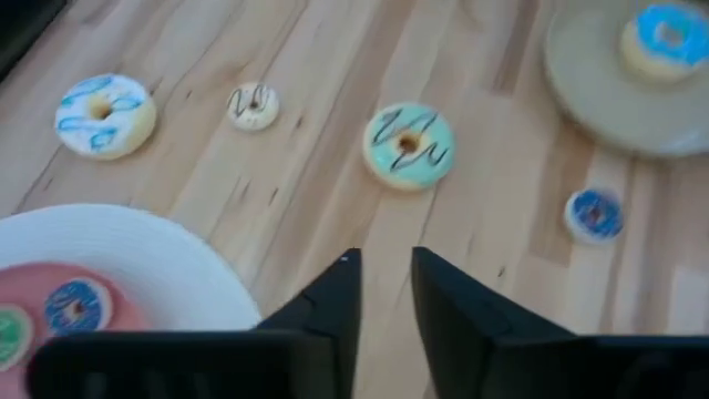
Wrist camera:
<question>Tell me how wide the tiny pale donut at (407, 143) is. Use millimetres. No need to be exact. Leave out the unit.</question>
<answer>81</answer>
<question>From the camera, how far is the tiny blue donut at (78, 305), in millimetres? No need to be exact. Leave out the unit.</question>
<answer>272</answer>
